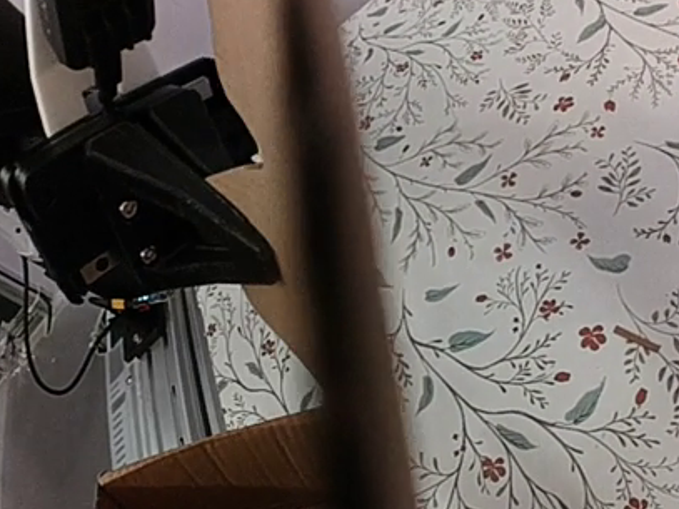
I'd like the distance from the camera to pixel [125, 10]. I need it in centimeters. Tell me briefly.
Pixel [125, 10] lies at roughly 17.0 cm from the camera.

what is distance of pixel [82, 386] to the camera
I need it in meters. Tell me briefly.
The range from the camera to pixel [82, 386] is 0.673 m.

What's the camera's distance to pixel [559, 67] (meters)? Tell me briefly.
The estimated depth of pixel [559, 67] from the camera is 0.432 m.

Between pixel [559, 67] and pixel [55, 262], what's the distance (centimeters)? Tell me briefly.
Measured in 3D, the distance from pixel [559, 67] to pixel [55, 262] is 40.2 cm.

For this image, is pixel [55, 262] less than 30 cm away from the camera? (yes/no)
yes

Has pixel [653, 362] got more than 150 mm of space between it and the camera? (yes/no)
yes

